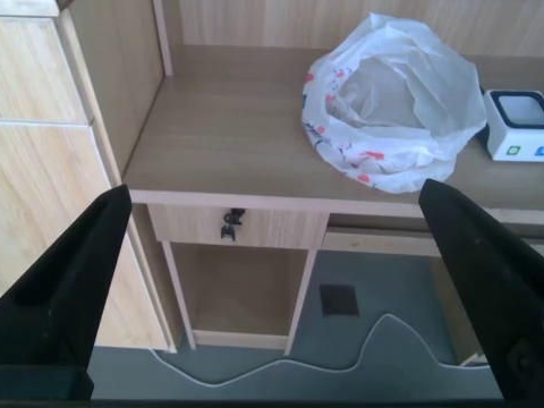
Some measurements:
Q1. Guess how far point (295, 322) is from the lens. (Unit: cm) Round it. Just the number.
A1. 89

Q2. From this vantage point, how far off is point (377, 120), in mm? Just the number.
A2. 669

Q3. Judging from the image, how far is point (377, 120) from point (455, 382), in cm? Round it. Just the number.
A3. 81

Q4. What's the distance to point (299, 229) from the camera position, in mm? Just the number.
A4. 621

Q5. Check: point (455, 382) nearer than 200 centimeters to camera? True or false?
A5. true

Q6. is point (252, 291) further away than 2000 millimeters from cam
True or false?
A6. false

